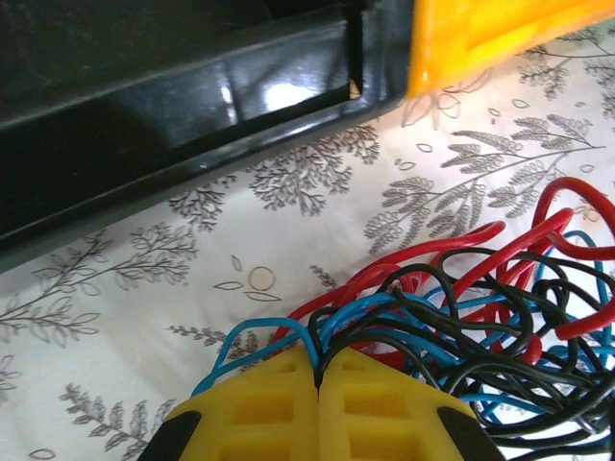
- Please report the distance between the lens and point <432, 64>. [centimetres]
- Approximately 9.2 cm.
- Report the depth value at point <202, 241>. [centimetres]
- Approximately 10.8 cm.
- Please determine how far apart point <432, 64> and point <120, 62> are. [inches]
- Approximately 3.5 in.
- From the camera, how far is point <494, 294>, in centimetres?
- Approximately 10.3 cm.
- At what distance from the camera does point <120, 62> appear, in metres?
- Approximately 0.109 m.
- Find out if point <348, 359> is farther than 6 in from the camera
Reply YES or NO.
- NO.
